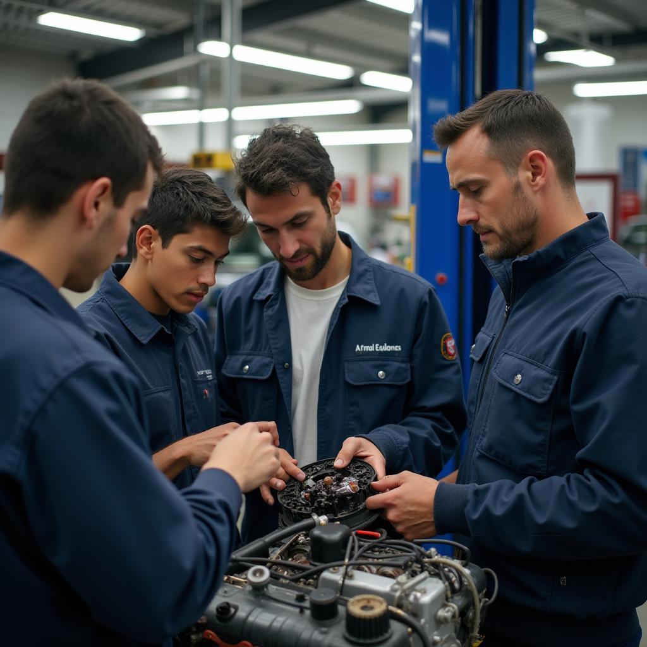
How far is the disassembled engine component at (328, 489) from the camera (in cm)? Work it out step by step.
Edges: (277, 494), (374, 494)
Real span ≈ 19.5 cm
Span in pixels = 374 - 277 = 97 px
Focal length ≈ 670 px
Depth = focal length × real span / span in pixels = 670 × 19.5 / 97 = 134.7 cm
